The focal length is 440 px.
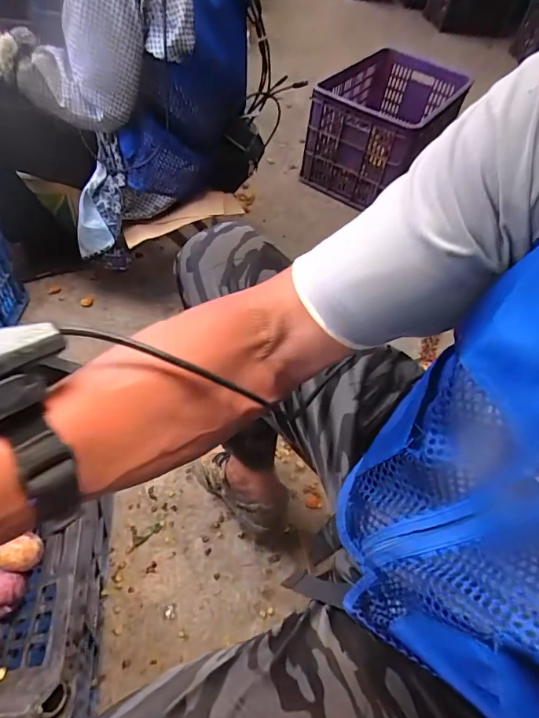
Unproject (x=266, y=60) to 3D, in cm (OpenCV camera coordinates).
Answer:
(-0.6, -66.1, 98.0)

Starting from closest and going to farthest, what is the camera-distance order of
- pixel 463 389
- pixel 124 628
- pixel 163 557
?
pixel 463 389
pixel 124 628
pixel 163 557

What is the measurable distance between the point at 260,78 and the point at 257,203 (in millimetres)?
550

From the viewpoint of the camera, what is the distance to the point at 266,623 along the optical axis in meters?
0.709

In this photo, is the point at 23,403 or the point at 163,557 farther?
the point at 163,557

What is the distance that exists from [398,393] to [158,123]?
0.737m

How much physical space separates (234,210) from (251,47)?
1.132 ft

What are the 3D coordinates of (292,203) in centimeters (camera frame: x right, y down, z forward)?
(8.3, -55.8, 158.5)

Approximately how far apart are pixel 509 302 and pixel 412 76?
1908 millimetres

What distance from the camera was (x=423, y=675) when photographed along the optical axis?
0.346m

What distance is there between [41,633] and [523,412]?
1.599 ft

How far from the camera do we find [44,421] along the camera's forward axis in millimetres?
218

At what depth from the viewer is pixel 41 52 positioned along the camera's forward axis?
77.1 cm

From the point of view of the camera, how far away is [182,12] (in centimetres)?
76.3

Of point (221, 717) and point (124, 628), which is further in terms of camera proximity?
point (124, 628)

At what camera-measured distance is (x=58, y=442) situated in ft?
0.707

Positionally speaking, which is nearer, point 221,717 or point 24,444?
point 24,444

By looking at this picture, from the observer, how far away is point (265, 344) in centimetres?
29.7

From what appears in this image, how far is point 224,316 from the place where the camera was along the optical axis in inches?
11.46

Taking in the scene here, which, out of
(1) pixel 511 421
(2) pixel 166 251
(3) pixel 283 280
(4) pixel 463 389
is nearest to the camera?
(1) pixel 511 421

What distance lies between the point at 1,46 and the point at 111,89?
184mm

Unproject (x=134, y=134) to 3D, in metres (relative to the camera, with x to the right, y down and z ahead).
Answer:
(-0.266, -0.443, 0.874)

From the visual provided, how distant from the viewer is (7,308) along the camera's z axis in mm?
1029
